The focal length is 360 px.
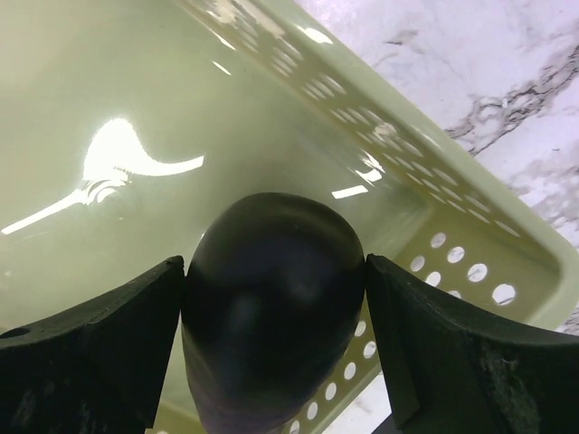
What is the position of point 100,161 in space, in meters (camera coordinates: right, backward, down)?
(-0.091, -0.167, -0.028)

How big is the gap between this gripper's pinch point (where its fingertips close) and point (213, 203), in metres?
0.05

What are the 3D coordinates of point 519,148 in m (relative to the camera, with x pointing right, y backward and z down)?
(0.116, -0.179, -0.036)

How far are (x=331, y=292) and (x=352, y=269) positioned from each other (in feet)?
0.05

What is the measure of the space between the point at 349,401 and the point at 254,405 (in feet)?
0.17

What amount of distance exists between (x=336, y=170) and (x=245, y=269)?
7.7cm

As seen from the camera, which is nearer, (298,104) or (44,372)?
(44,372)

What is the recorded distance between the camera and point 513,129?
0.18 meters

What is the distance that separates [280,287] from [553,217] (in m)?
0.17

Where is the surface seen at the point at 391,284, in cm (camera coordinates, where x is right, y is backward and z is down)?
(3.2, -11.4, 2.1)

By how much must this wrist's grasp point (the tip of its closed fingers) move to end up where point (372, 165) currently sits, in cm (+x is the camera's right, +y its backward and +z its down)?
(4.5, -2.6, -4.6)

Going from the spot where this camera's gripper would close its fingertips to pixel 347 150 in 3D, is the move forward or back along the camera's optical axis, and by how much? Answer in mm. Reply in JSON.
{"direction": "forward", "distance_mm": 23}

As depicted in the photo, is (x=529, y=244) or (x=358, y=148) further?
(x=358, y=148)

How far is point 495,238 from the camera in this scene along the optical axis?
0.443 feet

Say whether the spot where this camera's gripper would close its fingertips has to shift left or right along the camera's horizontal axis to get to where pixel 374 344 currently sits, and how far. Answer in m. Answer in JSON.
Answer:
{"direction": "right", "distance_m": 0.044}

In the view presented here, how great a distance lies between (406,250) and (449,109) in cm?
7.3

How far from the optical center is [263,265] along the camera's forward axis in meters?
0.12

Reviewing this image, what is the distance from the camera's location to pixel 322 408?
0.560 ft

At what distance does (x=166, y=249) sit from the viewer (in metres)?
0.18

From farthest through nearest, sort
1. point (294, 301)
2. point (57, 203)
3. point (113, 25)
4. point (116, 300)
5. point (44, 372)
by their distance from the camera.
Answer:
point (57, 203), point (113, 25), point (294, 301), point (116, 300), point (44, 372)

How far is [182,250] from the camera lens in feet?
0.60

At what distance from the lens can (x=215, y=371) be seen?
127 millimetres

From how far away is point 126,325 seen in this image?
9.3cm

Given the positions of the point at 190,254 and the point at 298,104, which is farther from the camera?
the point at 190,254

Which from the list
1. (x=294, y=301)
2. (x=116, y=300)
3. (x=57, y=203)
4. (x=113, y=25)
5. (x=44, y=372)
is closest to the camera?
(x=44, y=372)

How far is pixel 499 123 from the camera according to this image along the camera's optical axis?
0.17m

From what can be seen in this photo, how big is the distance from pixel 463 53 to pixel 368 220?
0.09 meters
